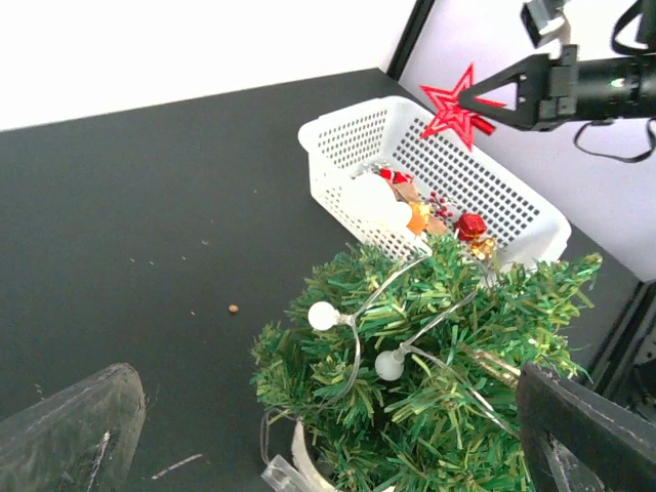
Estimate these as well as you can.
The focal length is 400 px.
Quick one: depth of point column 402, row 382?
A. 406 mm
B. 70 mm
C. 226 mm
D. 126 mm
C

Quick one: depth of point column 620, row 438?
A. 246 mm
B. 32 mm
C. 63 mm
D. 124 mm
C

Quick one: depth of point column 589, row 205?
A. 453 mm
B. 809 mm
B

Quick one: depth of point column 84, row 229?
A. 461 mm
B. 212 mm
A

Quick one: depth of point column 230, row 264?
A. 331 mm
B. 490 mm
B

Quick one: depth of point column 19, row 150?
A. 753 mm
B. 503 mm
B

